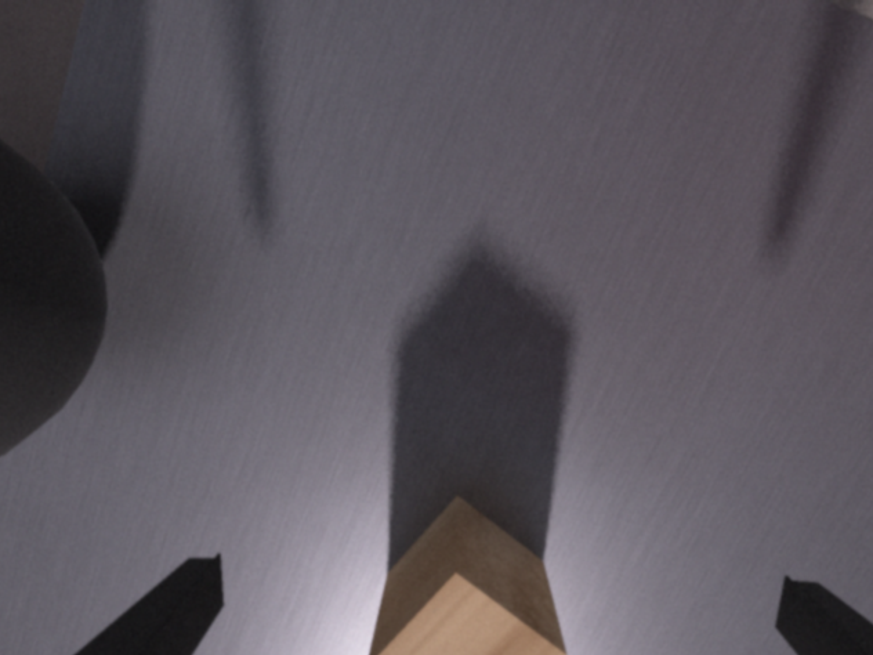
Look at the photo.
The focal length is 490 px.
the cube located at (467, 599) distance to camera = 3.6 in
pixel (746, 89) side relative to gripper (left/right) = right
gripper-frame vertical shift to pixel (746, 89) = 3.7 in up
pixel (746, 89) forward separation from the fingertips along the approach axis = 1.2 in
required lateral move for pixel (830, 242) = right
